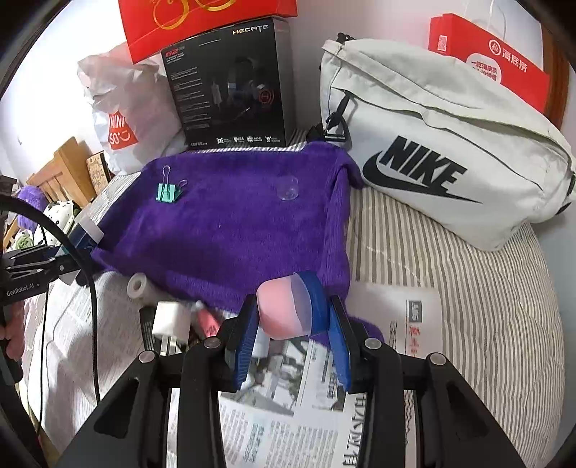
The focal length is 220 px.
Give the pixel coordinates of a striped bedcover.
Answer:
(450, 294)

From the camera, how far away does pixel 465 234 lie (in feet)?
0.670

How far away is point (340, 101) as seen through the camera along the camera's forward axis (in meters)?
0.216

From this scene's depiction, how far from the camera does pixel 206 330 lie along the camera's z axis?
0.550 ft

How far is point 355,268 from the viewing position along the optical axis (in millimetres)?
207

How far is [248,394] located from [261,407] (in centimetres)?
1.5

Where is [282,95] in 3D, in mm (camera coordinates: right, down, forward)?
(-17, -235, 291)

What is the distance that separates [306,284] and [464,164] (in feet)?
0.636

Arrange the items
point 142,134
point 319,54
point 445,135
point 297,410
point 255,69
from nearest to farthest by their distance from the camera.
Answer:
point 297,410 < point 445,135 < point 255,69 < point 319,54 < point 142,134

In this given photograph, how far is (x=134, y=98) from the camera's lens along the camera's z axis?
245 mm

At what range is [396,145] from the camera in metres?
0.200

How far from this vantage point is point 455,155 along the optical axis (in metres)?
0.161

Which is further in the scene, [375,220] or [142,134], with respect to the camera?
[142,134]

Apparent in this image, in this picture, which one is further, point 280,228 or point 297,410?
point 280,228

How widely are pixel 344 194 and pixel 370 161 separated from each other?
2.37 inches

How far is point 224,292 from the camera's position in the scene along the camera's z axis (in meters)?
0.159

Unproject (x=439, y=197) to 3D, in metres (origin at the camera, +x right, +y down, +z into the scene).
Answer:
(0.159, -0.051, 0.199)

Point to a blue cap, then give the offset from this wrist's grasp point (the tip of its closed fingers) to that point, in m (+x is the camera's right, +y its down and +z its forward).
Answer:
(319, 305), offset (0.012, -0.006, -0.022)

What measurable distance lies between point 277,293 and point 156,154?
423 mm
